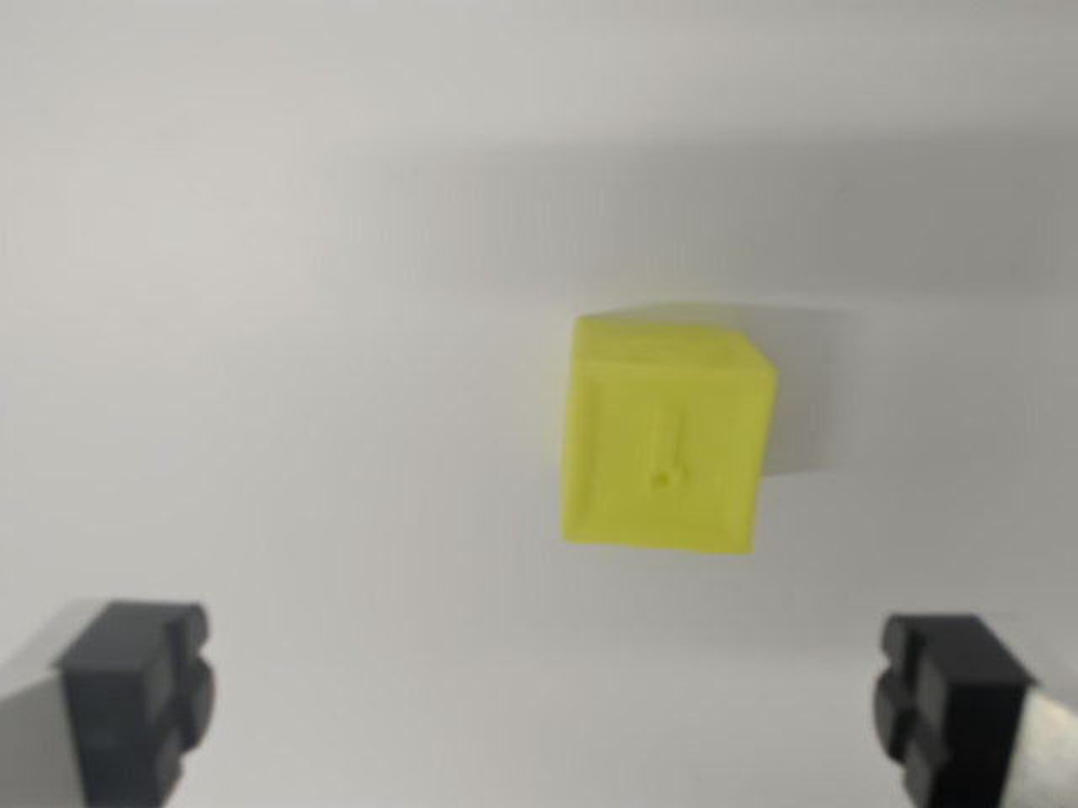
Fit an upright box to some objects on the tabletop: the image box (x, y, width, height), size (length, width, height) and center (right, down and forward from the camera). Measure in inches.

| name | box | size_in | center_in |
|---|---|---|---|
| yellow cube | [563, 318, 213, 236] | [2.2, 2.1, 2.0] | [1.4, 0.2, 10.1] |

